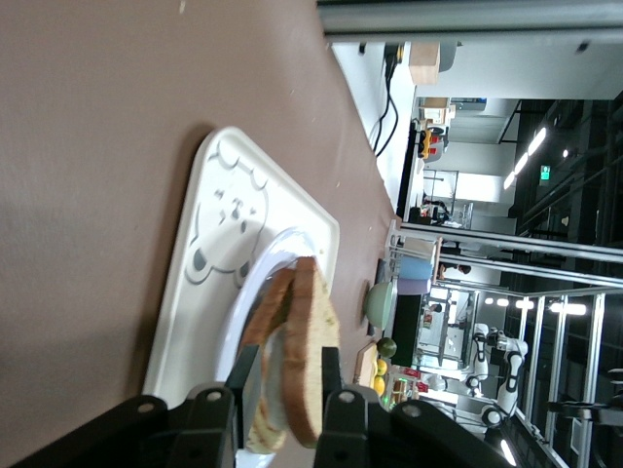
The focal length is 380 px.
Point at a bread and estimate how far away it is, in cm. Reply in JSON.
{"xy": [312, 326], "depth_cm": 29.6}
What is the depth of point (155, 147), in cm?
21.3
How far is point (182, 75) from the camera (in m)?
0.226
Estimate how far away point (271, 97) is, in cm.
33.8
